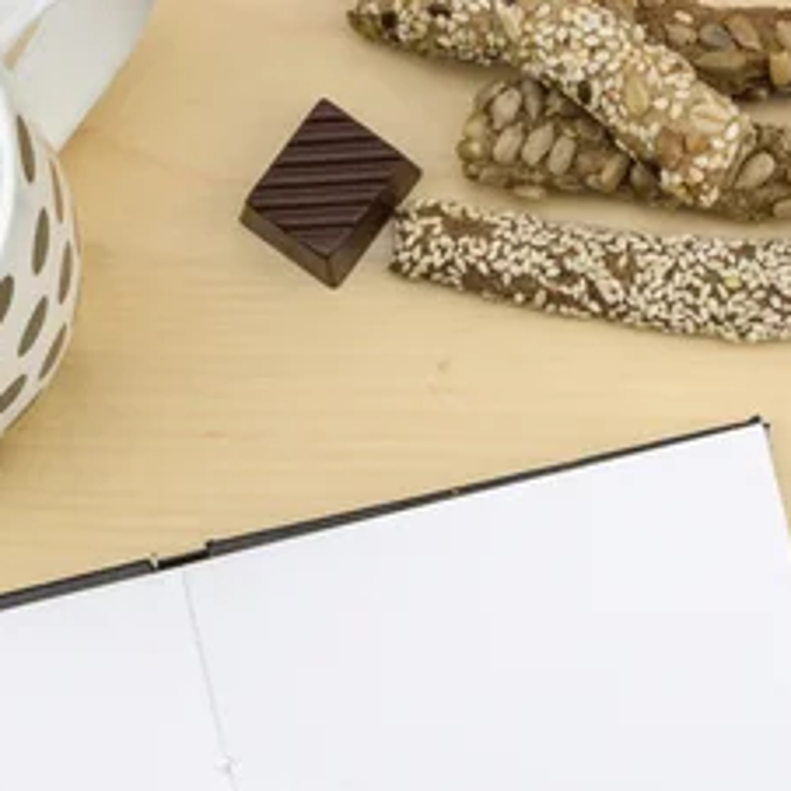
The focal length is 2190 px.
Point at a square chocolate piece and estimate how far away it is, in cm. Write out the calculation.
Location: (330, 194)
Opposite edges: (288, 257), (369, 134)
Size in the image = √((369 - 288)² + (257 - 134)²) = 147 px
Physical size ≈ 2.8 cm
Depth = focal length · physical size / size in the image = 2190 · 2.8 / 147 = 41.7 cm
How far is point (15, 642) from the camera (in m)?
0.41
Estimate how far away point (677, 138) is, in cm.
40.9
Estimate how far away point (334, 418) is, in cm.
43.0
